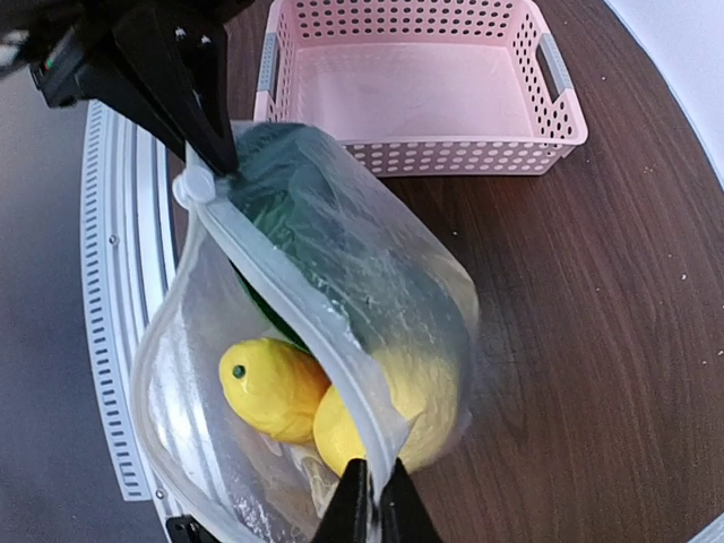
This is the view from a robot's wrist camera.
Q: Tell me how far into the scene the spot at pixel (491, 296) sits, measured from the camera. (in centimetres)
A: 34.5 centimetres
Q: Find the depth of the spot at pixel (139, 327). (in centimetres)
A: 34.2 centimetres
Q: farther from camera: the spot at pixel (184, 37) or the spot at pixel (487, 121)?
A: the spot at pixel (487, 121)
